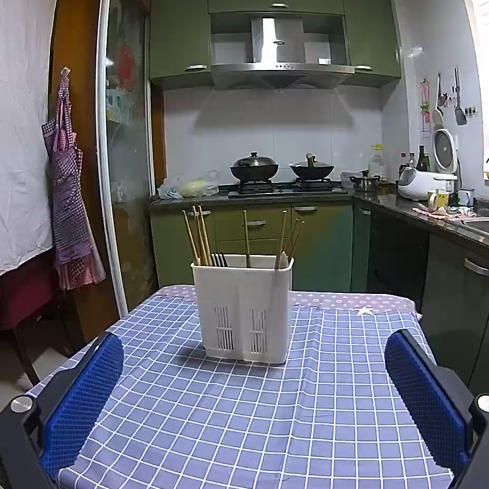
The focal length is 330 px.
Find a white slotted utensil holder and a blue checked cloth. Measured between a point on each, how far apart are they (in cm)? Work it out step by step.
White slotted utensil holder: at (245, 307), depth ≈ 46.4 cm
Blue checked cloth: at (253, 426), depth ≈ 35.5 cm
Difference across the image ≈ 13.2 cm
Depth difference = 46.4 - 35.5 = 10.9 cm
Straight-line distance = sqrt(difference across the image^2 + depth difference^2) = sqrt(13.2^2 + 10.9^2) = 17.1 cm
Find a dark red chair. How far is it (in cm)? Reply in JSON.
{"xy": [11, 310], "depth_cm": 116.1}
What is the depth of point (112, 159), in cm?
146.0
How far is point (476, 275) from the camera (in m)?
0.812
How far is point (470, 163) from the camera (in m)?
1.452
